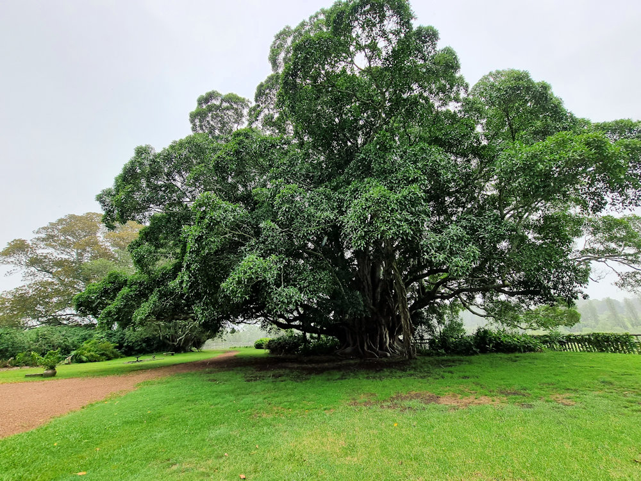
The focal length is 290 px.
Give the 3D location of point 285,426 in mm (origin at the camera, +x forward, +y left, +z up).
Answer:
(4469, 540, -2871)

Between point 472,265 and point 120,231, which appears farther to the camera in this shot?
point 120,231

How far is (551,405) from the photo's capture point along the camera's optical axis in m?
4.82

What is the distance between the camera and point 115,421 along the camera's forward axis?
4785 millimetres

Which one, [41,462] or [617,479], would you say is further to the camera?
[41,462]

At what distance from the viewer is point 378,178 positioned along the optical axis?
744cm

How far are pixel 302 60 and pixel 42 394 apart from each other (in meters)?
11.1

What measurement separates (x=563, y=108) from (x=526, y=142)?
1.28m

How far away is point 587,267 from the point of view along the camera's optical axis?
30.8 feet

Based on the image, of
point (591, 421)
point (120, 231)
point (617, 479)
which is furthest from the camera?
point (120, 231)

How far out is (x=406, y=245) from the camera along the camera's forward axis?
26.2ft

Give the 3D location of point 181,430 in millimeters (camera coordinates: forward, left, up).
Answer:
(4344, 2096, -2848)

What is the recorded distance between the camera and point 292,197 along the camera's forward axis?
7203 mm

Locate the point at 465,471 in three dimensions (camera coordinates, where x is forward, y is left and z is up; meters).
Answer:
(2.85, -1.43, -2.28)

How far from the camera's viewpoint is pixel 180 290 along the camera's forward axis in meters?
9.06

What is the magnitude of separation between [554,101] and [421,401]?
9008 millimetres

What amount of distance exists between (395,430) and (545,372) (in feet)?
19.5

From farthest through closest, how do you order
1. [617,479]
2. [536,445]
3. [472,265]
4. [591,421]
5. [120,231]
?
[120,231] → [472,265] → [591,421] → [536,445] → [617,479]

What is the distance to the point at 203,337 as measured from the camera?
24.2 meters

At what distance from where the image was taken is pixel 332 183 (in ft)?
26.4

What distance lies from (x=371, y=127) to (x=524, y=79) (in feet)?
14.7

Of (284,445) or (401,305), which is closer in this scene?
(284,445)

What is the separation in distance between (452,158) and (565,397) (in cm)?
643
